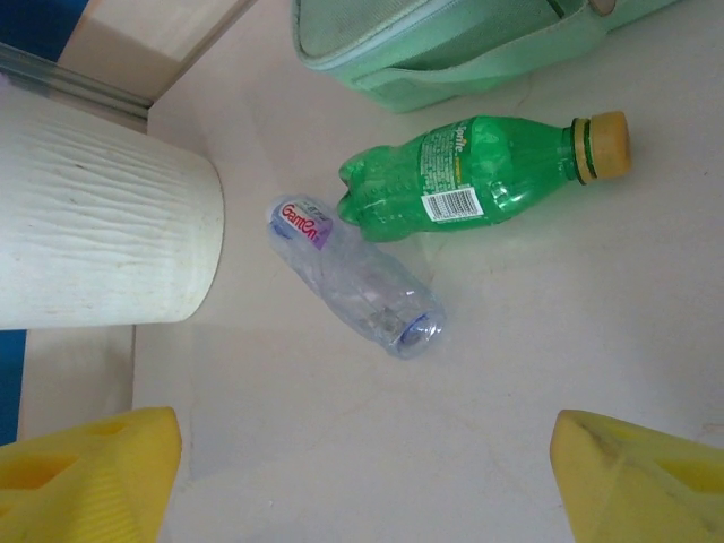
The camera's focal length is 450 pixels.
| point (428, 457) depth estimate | 11 inches |
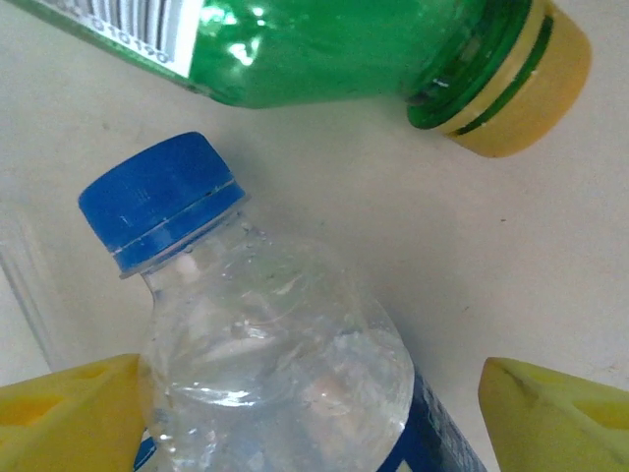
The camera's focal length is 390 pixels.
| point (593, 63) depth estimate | 4 inches |
